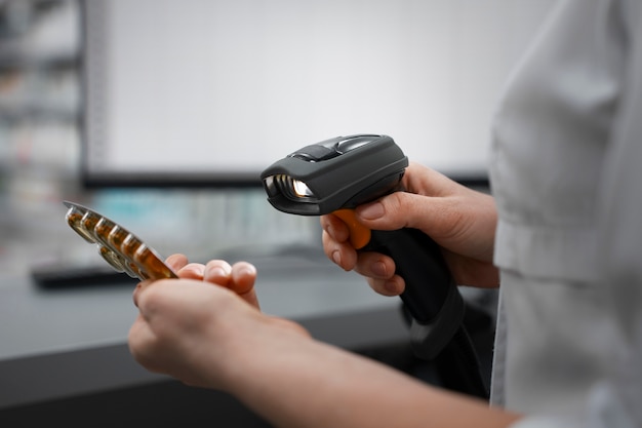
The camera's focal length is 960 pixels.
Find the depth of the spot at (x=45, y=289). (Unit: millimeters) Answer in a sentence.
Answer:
Looking through the camera, the spot at (x=45, y=289) is about 842 mm away.
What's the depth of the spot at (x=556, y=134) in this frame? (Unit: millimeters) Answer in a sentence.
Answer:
The camera sees the spot at (x=556, y=134) at a depth of 460 mm.
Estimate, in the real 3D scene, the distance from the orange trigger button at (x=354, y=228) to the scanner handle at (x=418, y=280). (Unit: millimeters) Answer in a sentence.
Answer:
A straight line from the orange trigger button at (x=354, y=228) to the scanner handle at (x=418, y=280) would be 57 mm long.
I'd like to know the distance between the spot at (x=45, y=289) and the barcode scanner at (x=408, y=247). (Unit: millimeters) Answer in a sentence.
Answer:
The vector from the spot at (x=45, y=289) to the barcode scanner at (x=408, y=247) has a length of 363 mm.
